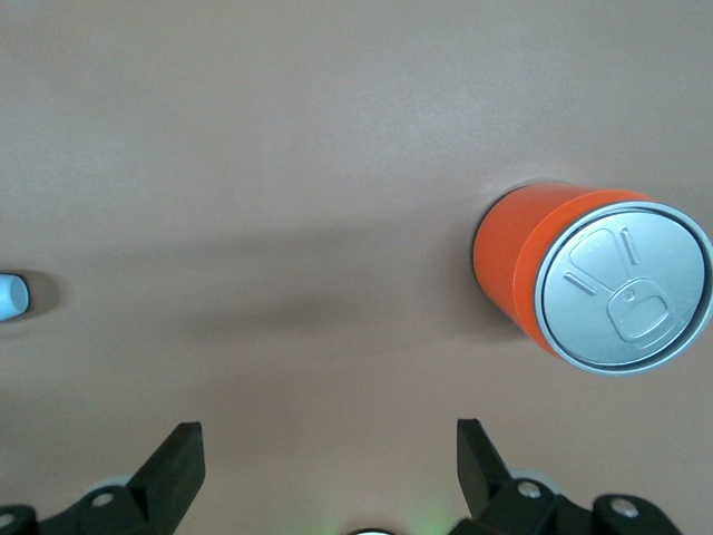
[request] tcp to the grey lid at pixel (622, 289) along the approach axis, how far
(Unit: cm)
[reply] around 22.4 centimetres
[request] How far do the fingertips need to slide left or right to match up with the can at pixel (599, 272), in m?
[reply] right: 0.229 metres
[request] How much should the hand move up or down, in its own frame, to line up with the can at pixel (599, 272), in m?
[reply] up: 0.031 metres
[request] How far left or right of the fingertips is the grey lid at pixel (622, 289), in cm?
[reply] right: 25.1 centimetres
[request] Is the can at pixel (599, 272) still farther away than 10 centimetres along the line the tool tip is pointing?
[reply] yes
